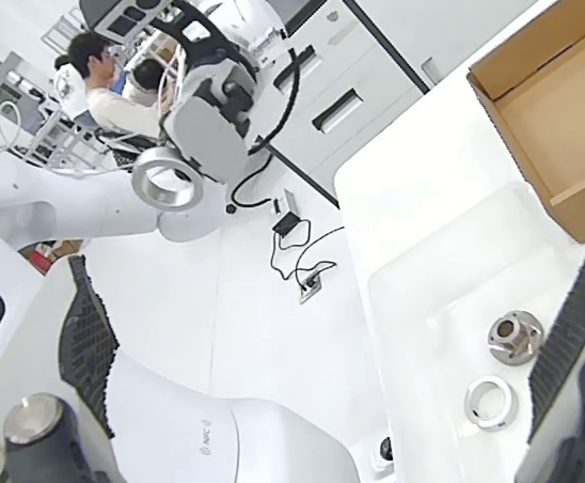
> What's the depth to the surface at (221, 318), in cm?
289.0 cm.
> Give the depth of the flanged metal hub at pixel (514, 336) relative to the camera. Use cm.
46.8 cm.
> depth check: the surface at (384, 159) vs the surface at (32, 88), which is farther
The surface at (32, 88).
> Calculate the distance from the surface at (225, 174) to the flanged metal hub at pixel (514, 336). Use cm.
30.6 cm.
> Is the surface at (420, 131) more in the foreground than the surface at (225, 174)? Yes or no?
No.
> is the surface at (374, 50) nearer to camera compared to the surface at (270, 378)
Yes or no?
Yes.
